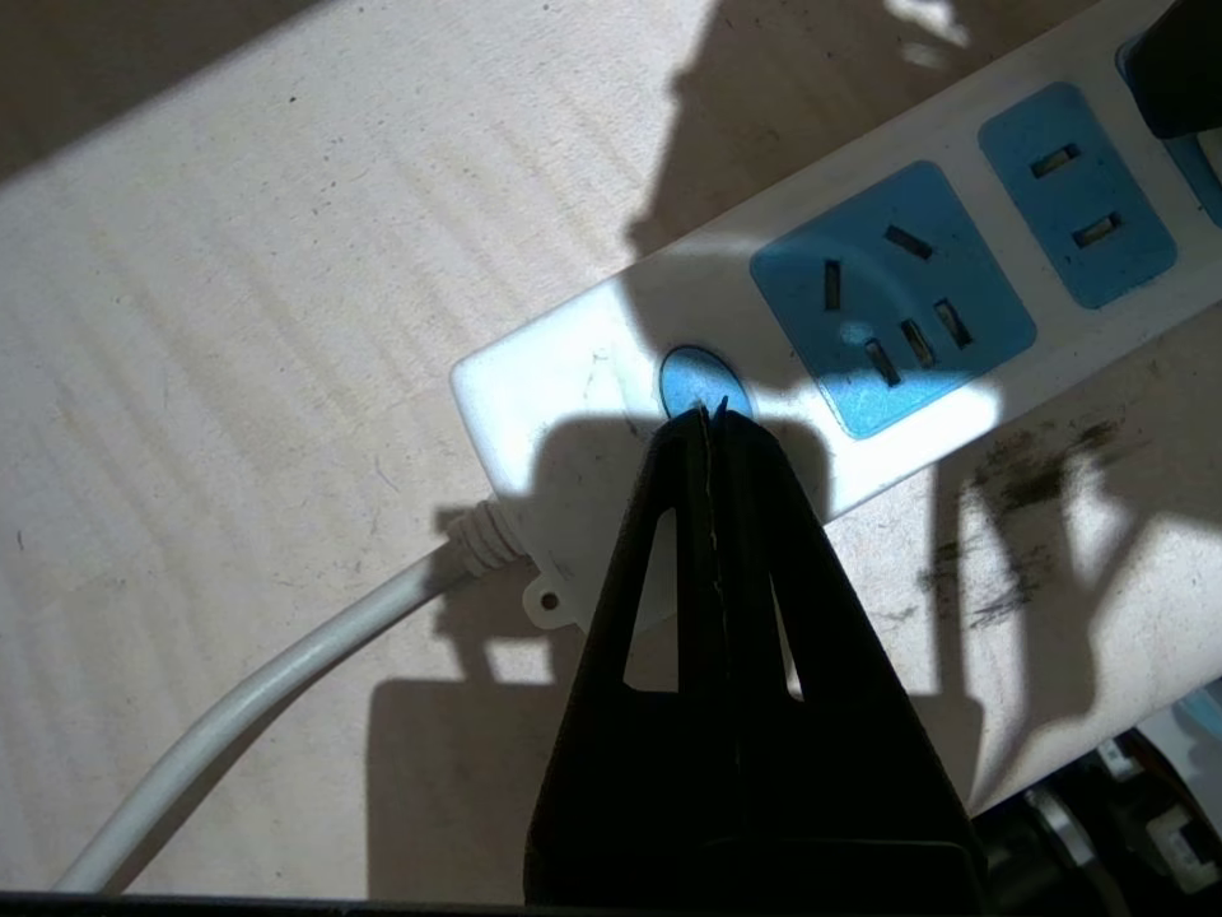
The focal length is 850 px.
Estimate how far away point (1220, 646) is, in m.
0.18
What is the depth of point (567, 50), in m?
0.19
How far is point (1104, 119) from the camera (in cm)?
15.3
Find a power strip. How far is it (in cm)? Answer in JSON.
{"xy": [950, 269], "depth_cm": 15.2}
